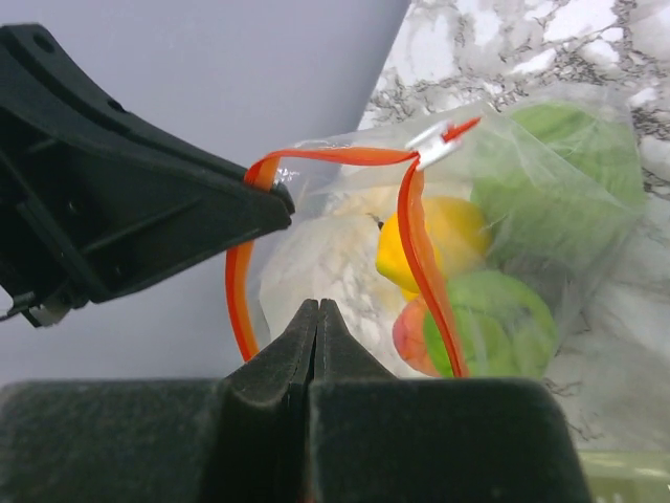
camera-to-surface at (353, 15) distance ... 560 mm
depth at the surface at (384, 310) ... 450 mm
proximity winner the surface at (330, 62) vs the surface at (320, 309) ... the surface at (320, 309)
the surface at (120, 390) depth (from camera) ... 34 mm
